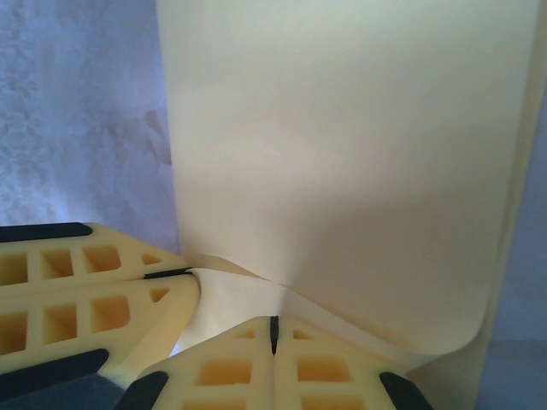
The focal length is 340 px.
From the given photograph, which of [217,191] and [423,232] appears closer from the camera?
[423,232]

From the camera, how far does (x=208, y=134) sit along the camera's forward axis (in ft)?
0.35

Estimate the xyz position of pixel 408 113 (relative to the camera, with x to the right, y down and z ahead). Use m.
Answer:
(0.026, -0.018, 0.064)

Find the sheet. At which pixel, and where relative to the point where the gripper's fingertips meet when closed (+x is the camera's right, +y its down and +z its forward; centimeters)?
(342,154), offset (1.5, -4.8, -1.8)

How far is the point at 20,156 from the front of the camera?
0.28 meters

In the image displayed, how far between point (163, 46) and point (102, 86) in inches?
2.18

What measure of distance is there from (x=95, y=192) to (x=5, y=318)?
0.346 feet

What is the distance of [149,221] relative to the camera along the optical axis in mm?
142

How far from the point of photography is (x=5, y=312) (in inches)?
3.25

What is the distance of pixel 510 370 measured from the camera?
60 millimetres

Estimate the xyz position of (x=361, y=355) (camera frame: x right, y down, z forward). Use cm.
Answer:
(1.8, 3.1, 7.0)

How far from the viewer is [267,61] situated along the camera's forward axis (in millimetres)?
86

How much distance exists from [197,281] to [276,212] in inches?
1.76

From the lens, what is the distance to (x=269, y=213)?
9.4cm

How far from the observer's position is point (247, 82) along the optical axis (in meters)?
0.09

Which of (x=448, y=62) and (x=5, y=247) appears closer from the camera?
(x=448, y=62)

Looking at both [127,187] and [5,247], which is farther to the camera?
[127,187]
